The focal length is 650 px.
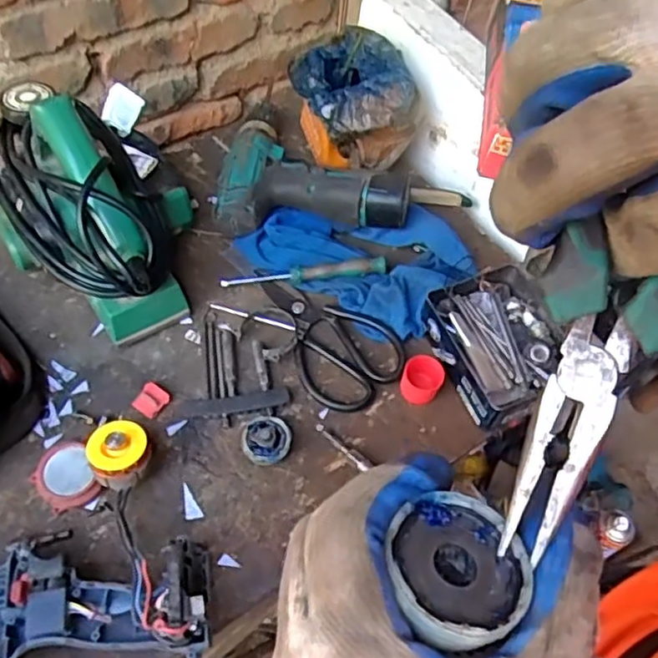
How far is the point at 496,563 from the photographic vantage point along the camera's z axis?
18.9 cm

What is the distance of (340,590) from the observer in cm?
16.5

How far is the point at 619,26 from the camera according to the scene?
156mm

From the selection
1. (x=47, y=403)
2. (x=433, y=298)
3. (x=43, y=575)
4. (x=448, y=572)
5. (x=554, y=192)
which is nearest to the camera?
(x=554, y=192)

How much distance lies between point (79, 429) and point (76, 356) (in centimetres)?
7.4

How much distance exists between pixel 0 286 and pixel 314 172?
320mm

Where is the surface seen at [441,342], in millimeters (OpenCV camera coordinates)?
(104, 13, 602)

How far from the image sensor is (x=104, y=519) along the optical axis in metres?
0.510

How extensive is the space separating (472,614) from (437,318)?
1.458ft

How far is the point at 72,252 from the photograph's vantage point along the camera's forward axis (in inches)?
21.16

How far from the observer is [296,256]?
648mm

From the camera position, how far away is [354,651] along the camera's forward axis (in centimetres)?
15.8

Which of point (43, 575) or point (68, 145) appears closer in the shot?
point (43, 575)

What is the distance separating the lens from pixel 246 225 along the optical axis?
64.9 cm

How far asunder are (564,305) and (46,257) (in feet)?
1.556

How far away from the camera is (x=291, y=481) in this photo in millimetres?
545

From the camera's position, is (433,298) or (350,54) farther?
(350,54)

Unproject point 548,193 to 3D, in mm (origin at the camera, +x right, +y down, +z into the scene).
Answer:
(55, -34, 161)

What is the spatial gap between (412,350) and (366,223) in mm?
142

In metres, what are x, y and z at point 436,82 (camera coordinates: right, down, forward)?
(0.120, -0.277, 0.726)

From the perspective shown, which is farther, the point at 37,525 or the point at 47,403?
the point at 47,403

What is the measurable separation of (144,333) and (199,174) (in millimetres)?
215

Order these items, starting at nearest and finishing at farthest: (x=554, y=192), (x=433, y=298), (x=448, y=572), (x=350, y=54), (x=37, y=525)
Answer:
1. (x=554, y=192)
2. (x=448, y=572)
3. (x=37, y=525)
4. (x=433, y=298)
5. (x=350, y=54)
